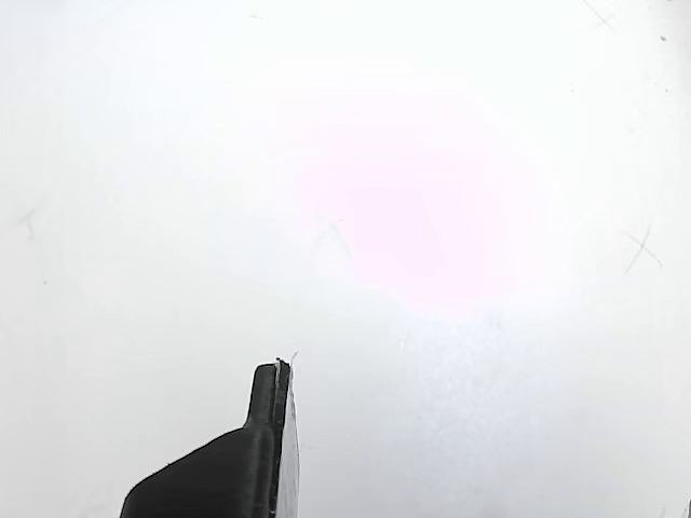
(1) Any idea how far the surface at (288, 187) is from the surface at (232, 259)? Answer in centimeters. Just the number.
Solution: 3
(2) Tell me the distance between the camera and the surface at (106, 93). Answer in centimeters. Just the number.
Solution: 26
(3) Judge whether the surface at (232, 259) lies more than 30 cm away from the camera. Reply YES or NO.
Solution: NO.
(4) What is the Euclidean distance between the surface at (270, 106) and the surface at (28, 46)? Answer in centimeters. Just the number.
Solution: 11
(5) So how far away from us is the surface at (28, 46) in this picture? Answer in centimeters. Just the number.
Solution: 27
